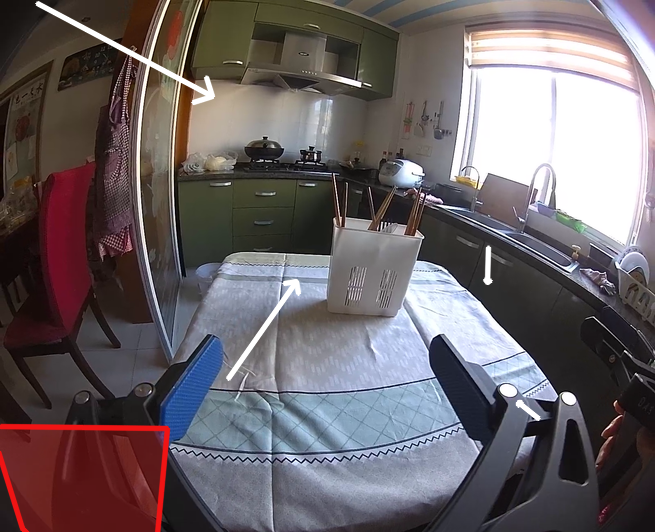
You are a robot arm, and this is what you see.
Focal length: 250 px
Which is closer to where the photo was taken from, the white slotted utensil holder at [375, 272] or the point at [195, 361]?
The point at [195, 361].
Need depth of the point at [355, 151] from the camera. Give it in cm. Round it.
238 cm.
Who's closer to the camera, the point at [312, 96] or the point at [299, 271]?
The point at [299, 271].
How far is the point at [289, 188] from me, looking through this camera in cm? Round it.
180 cm.
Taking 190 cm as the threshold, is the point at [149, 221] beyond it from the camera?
Nope.
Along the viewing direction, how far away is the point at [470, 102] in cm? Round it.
137 cm.
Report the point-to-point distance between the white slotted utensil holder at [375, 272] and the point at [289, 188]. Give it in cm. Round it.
156 cm.
